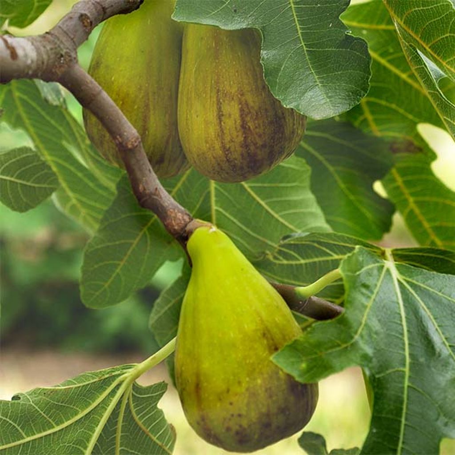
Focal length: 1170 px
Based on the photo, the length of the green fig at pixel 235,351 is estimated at eight centimetres.
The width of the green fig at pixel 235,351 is four centimetres.
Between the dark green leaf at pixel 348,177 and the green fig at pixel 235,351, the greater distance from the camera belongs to the dark green leaf.
